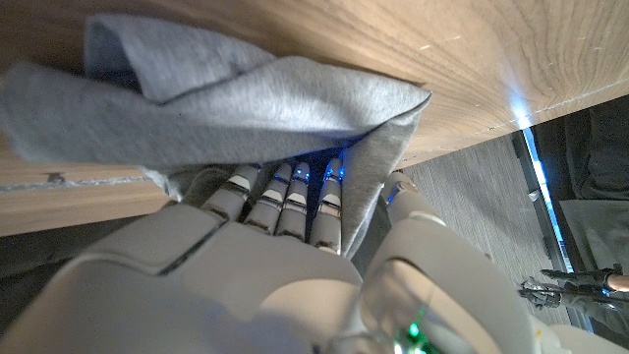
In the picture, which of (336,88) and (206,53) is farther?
(336,88)

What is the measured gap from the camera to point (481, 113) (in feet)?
1.09

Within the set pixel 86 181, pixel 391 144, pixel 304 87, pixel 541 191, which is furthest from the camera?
pixel 541 191

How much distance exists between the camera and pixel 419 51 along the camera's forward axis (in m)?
0.14

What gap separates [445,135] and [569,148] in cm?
144.3

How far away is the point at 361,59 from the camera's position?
130 mm

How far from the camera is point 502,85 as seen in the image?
0.785 ft

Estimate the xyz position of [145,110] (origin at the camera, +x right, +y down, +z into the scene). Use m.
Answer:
(-0.063, -0.025, 0.083)

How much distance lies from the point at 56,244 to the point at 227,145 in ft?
1.50

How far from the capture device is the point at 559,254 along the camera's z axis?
133.4cm

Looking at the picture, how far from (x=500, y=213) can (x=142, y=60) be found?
2.04 m

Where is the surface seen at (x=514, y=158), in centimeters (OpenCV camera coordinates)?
(135.8, -14.5, 144.9)

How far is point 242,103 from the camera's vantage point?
0.10 metres

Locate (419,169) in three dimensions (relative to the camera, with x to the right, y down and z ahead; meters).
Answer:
(0.979, -0.106, 1.961)

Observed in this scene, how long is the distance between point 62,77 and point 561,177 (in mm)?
1971

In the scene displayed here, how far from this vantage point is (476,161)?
1618 millimetres

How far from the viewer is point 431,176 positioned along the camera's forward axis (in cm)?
187.8

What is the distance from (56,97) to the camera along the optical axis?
0.08 meters

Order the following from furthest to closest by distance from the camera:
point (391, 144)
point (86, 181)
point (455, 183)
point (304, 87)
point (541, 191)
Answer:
point (455, 183) → point (541, 191) → point (86, 181) → point (391, 144) → point (304, 87)

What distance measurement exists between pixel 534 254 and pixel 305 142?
2015mm

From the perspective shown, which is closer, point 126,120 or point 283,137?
point 126,120

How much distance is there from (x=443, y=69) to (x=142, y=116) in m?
0.20

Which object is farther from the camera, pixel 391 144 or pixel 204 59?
pixel 391 144
